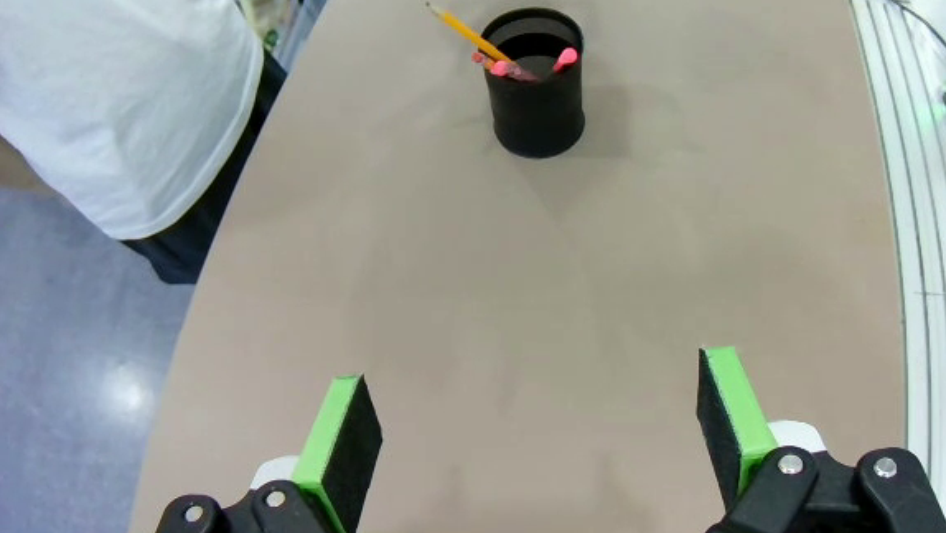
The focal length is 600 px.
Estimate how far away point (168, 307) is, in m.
1.499
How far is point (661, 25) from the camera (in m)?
0.587
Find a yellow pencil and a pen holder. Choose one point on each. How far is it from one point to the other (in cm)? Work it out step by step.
Yellow pencil: at (488, 48), depth ≈ 43.4 cm
Pen holder: at (536, 114), depth ≈ 46.8 cm
Difference in the image plane ≈ 5.7 cm
Depth difference = 46.8 − 43.4 = 3.4 cm
Distance = √(difference in the image plane² + depth difference²) = √(5.7² + 3.4²) = 6.6 cm
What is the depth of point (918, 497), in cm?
7.6
